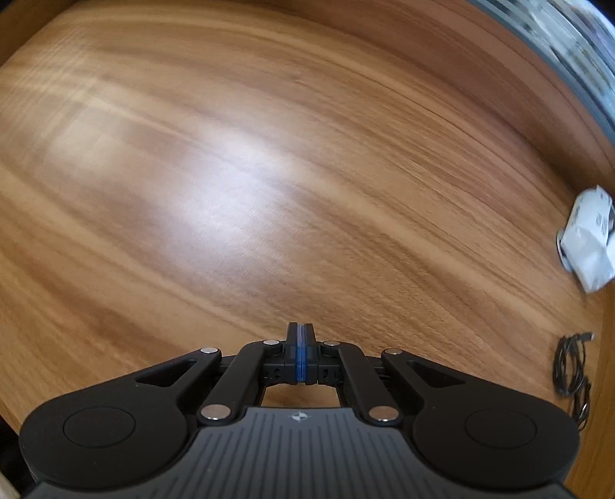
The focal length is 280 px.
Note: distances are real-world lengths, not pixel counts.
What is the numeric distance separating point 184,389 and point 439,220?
255 millimetres

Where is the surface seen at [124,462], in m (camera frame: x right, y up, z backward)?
(-0.030, -0.035, -0.034)

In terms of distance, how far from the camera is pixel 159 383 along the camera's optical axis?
2.65 inches

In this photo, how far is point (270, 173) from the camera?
226 millimetres

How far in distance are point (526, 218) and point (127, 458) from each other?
0.409 m

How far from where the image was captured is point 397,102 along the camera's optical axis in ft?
0.929

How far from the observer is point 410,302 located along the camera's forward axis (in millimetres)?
219

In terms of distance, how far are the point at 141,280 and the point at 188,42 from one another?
0.307 m

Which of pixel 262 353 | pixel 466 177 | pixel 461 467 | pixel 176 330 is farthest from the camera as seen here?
pixel 466 177

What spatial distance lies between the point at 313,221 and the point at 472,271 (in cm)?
16.0

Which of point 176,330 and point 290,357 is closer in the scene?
point 290,357

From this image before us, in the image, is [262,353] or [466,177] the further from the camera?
[466,177]

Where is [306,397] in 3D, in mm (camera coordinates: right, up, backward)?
(6, -82, -165)

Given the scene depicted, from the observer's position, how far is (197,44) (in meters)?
0.267

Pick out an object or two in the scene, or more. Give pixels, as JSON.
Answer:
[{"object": "thin black cable", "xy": [572, 368]}, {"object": "crumpled white packet", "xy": [590, 238]}]

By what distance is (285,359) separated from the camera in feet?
0.300

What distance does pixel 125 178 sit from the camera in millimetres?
206

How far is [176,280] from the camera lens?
0.637ft
